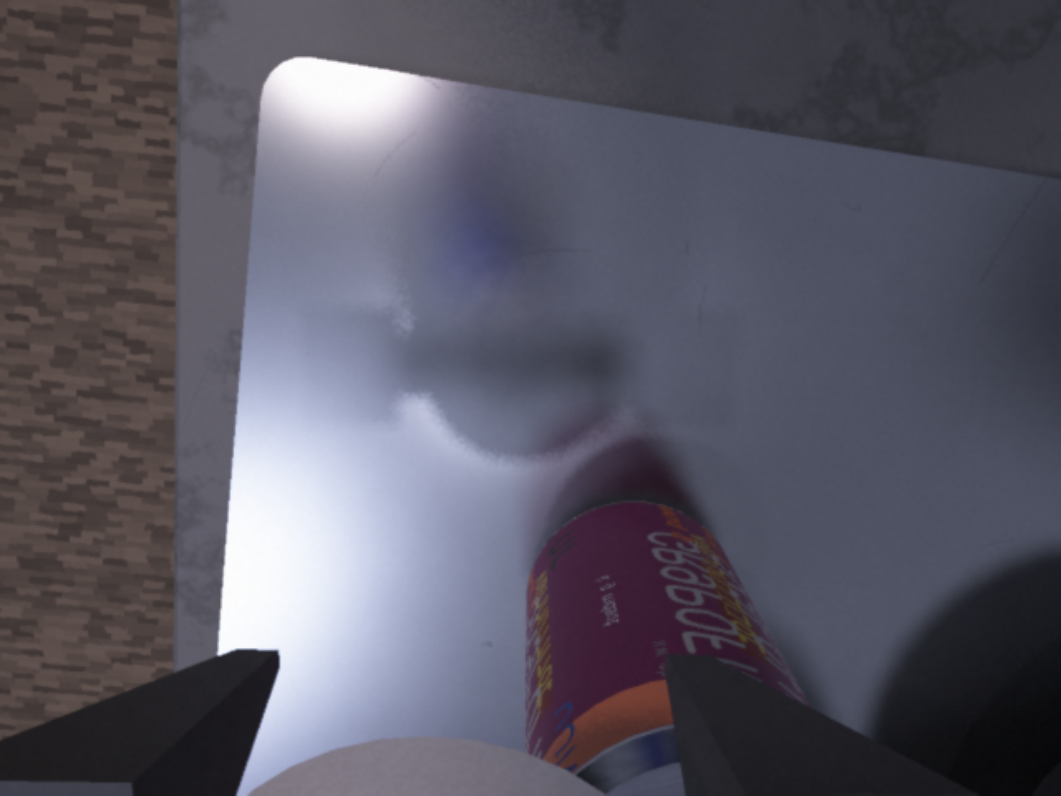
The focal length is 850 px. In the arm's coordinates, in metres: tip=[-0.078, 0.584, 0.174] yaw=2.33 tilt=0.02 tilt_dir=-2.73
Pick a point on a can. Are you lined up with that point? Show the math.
Can: pixel (620, 637)
Where the gripper would land: (496, 461)
Offset right in the picture ≈ 0.030 m
Offset up in the picture ≈ -0.013 m
Picture right, in the arm's axes = (cos(yaw), sin(yaw)) = (cos(2.33), sin(2.33)) = (-0.688, 0.725)
Picture up, in the arm's axes = (-sin(yaw), cos(yaw)) = (-0.725, -0.688)
Move = offset right * picture right + offset up * picture up = 0.030 * (-0.688, 0.725) + (-0.013) * (-0.725, -0.688) = (-0.011, 0.031) m
Target = tip + move = (-0.078, 0.584) + (-0.011, 0.031) = (-0.089, 0.615) m
Length of the move = sqrt((-0.011)^2 + 0.031^2) = 0.033 m
Lined up (within 0.02 m)? 0.033 >= 0.02, so no
